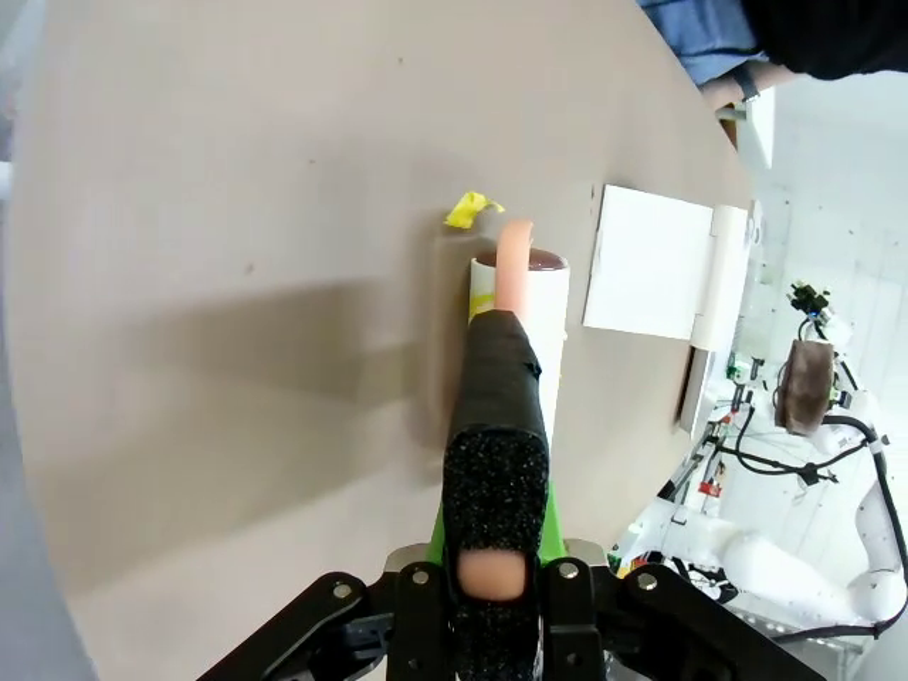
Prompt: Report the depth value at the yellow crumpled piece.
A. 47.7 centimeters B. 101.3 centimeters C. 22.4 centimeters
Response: C

